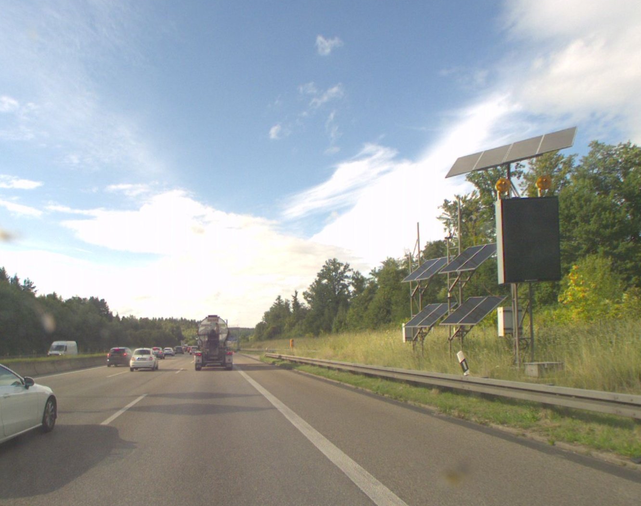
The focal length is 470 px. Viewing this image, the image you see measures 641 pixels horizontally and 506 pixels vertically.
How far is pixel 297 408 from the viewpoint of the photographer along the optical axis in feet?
35.6

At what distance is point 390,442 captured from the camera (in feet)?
23.8

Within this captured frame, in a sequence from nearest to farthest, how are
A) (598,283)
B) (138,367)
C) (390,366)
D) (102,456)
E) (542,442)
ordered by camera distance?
(102,456)
(542,442)
(390,366)
(138,367)
(598,283)

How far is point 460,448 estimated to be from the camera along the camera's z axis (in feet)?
22.7

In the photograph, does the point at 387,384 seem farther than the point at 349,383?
No

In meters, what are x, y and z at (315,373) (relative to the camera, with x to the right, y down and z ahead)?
(-0.30, 5.92, 23.53)

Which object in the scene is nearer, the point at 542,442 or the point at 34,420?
the point at 34,420

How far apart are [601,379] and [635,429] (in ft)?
14.0

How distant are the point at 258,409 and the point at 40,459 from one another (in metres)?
6.00

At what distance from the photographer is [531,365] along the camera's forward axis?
12.2 m

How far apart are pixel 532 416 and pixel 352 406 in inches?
154

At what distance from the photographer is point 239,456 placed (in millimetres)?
5848

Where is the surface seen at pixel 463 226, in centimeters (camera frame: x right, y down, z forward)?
(427, -67, 1677)

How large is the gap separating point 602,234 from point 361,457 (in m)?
47.4

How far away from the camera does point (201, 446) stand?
6.47 metres

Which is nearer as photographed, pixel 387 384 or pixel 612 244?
pixel 387 384

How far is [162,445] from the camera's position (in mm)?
6491

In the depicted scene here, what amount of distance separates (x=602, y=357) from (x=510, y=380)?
278 cm

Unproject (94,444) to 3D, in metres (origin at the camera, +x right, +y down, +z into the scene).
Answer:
(-3.50, 2.89, 6.40)

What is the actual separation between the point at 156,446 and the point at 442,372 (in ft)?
28.3

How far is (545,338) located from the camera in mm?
15940

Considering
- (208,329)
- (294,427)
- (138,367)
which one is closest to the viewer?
(294,427)

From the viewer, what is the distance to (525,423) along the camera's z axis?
861 cm
